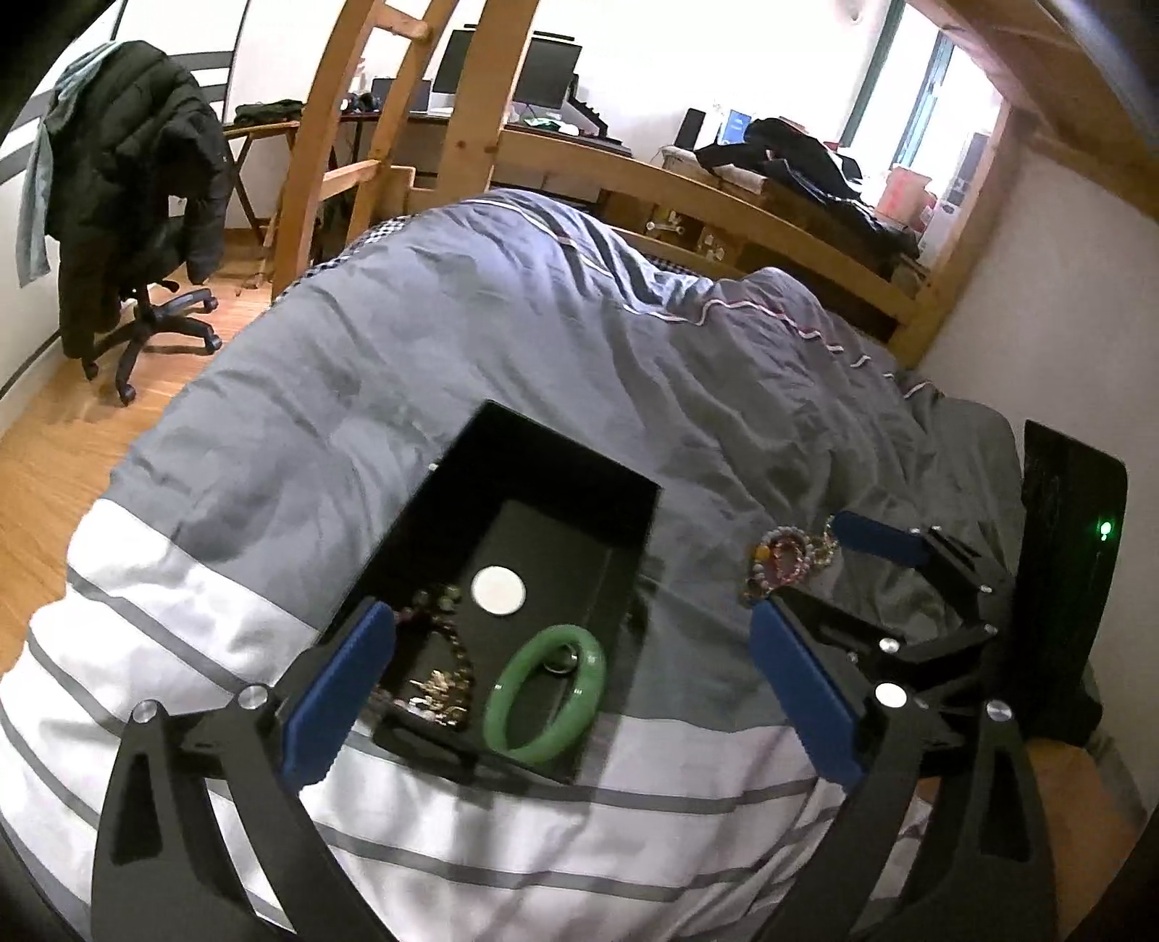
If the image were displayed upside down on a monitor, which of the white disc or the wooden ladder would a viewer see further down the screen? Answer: the wooden ladder
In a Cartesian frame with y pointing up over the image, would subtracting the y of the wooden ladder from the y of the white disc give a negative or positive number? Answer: negative
